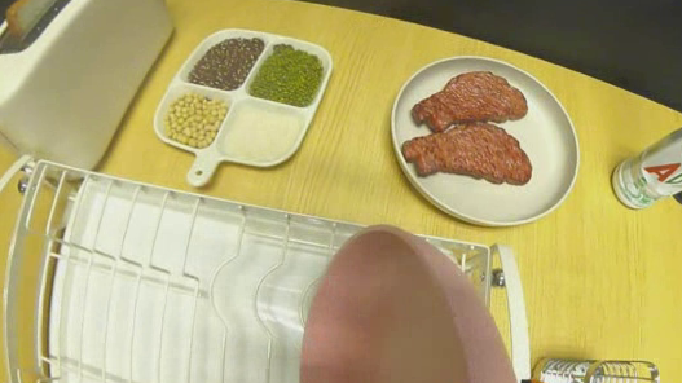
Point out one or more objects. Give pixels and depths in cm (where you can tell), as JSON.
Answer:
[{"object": "pink plate", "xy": [391, 346]}, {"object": "cream toaster", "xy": [67, 48]}, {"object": "white wire dish rack", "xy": [159, 320]}, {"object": "wooden table", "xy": [663, 281], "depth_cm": 36.3}, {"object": "white divided dish", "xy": [245, 97], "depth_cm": 41.0}]

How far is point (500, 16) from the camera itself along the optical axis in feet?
1.500

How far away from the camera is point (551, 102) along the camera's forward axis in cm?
42.1

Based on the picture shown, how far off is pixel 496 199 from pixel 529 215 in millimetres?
37

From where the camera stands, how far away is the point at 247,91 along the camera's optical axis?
414mm

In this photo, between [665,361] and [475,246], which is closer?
[475,246]

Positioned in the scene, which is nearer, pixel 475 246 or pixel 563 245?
pixel 475 246

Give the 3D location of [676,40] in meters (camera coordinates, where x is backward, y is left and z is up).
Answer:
(-0.385, -0.399, 0.241)

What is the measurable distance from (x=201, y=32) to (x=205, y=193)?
23.4 cm

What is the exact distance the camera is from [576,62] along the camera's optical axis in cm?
48.8

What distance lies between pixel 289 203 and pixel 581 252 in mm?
295

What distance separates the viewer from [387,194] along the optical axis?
1.281 feet

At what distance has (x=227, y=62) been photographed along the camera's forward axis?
43.0cm

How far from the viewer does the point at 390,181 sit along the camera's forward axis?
1.299ft

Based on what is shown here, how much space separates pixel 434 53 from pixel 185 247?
35.7cm

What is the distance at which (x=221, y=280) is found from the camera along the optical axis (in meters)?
0.345

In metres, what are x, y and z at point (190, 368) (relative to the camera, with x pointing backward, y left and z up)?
(-0.314, 0.141, -0.157)

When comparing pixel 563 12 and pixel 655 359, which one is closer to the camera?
pixel 655 359
